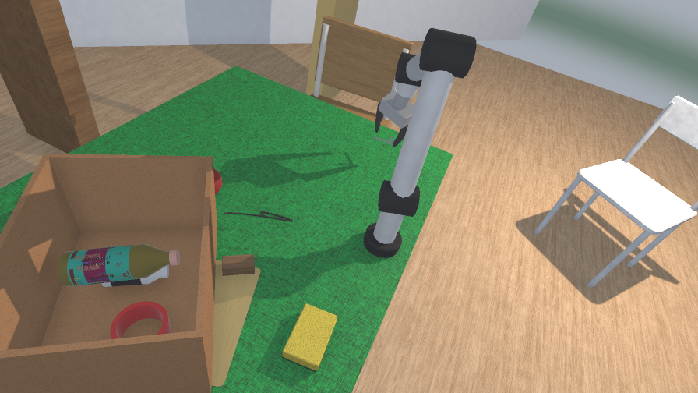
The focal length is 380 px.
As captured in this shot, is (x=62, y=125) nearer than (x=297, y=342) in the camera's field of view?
No

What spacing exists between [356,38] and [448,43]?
116.3 cm

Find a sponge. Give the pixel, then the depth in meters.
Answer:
[309,338], 0.760 meters

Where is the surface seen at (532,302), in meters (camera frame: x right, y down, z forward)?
(0.886, 0.513, 1.851)

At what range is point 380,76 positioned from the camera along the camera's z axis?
1.813 metres

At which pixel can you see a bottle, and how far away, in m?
(113,263), 0.702 m

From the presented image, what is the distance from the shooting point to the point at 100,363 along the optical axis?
526mm

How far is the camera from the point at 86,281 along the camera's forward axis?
701mm

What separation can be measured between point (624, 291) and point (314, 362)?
2007mm

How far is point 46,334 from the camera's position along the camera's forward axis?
69.9cm

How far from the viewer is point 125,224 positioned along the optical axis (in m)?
0.874

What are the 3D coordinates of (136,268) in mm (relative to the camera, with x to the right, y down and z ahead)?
(-394, 134, 711)

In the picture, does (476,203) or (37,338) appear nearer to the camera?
(37,338)

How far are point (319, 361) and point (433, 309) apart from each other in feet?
3.594

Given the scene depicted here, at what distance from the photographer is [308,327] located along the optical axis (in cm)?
77.6

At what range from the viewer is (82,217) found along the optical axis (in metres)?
0.835

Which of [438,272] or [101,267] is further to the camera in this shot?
[438,272]

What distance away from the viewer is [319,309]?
80.8 cm

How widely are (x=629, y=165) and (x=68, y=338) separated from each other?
2480mm

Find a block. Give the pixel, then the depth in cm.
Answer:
(237,264), 85.2 cm
